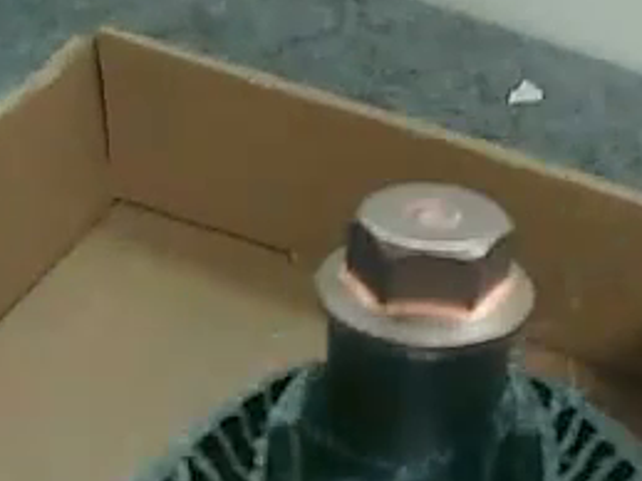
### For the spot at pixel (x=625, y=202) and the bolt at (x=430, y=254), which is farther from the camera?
Probably the spot at pixel (x=625, y=202).

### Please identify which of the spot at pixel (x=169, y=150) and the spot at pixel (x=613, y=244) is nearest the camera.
the spot at pixel (x=613, y=244)

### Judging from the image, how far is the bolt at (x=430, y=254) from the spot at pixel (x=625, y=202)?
Roughly 13.1 cm in a straight line.

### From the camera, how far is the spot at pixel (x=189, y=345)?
Around 25.9 cm.

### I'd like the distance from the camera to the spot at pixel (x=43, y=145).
That's 25.8 cm.

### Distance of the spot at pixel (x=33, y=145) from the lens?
25.6 cm from the camera.

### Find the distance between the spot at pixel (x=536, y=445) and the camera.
10.9 cm.

